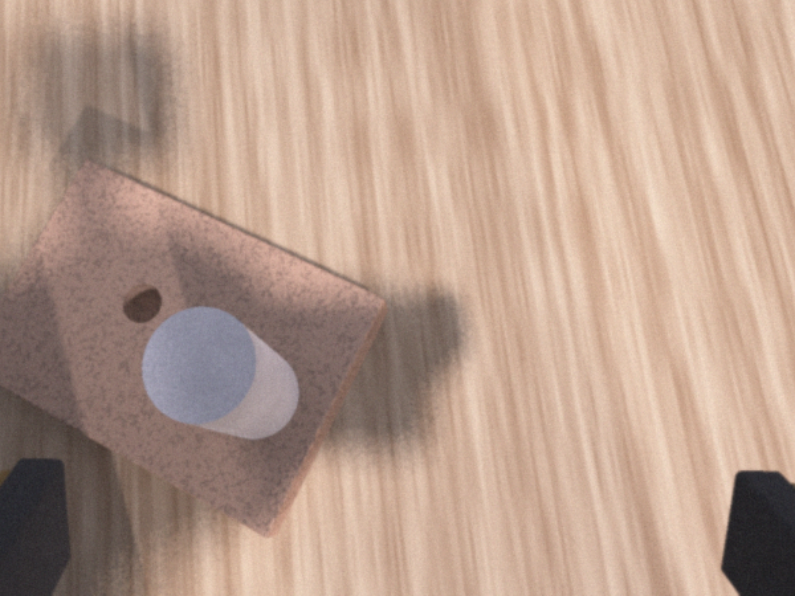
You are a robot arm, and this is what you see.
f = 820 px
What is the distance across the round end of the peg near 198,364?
around 0.024 m

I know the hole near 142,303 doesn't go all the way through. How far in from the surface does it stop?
around 0.009 m

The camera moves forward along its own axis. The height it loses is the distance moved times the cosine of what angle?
around 13 degrees

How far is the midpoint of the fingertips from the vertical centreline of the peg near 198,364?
around 0.049 m

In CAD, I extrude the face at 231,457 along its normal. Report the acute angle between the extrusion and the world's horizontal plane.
around 90 degrees

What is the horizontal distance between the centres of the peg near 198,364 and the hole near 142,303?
around 0.042 m

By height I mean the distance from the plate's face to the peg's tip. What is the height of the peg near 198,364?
around 0.056 m

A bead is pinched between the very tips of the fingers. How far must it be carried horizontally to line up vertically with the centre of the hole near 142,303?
around 0.091 m

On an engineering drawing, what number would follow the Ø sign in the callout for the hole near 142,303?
around 0.011 m

